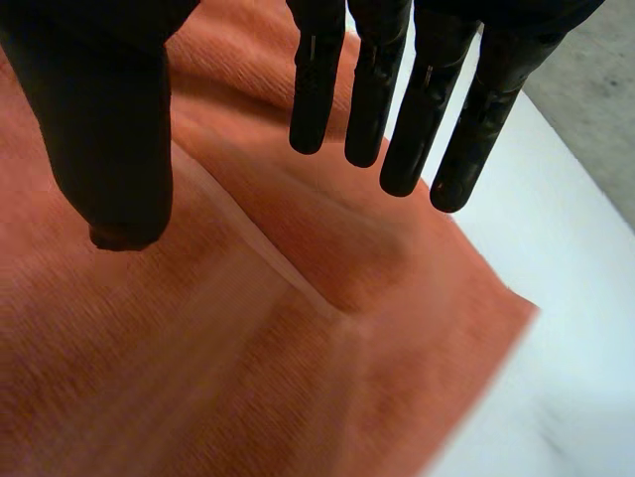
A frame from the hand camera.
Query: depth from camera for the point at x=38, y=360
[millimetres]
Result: 123 millimetres
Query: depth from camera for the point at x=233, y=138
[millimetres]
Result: 203 millimetres
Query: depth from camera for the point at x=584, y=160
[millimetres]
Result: 498 millimetres
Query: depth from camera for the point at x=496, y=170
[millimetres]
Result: 351 millimetres
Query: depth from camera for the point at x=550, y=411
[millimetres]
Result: 227 millimetres
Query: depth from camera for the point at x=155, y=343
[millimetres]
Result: 140 millimetres
